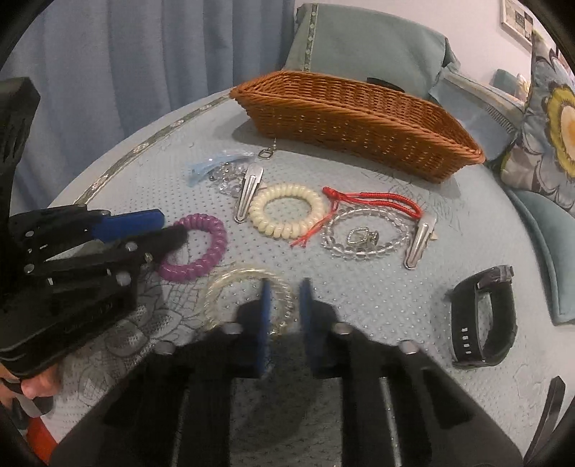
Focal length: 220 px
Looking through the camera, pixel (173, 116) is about 36 cm away.
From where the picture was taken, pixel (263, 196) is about 17 cm away.
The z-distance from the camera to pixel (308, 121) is 20 cm.
